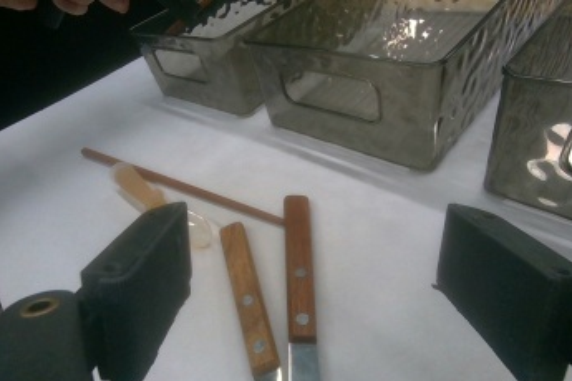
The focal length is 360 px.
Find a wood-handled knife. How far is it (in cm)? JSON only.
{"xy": [304, 375], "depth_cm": 16.1}
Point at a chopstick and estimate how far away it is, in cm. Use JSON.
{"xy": [90, 153], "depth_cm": 36.1}
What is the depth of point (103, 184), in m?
0.32
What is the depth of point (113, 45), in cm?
57.8
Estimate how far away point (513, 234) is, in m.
0.08
